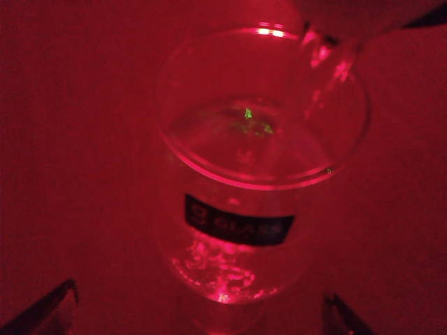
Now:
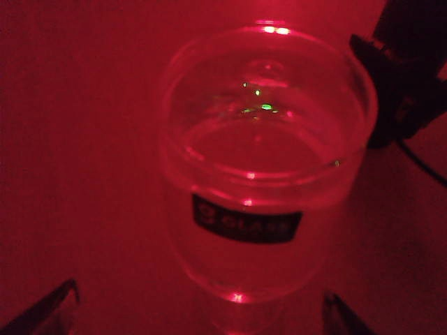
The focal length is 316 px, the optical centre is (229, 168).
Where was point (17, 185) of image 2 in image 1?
out of view
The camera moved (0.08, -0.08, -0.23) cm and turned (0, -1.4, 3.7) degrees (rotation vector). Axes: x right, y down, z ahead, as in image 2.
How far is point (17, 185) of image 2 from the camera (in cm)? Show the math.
In image 1: out of view, so can't triangulate
Estimated depth ≈ 33.4 cm
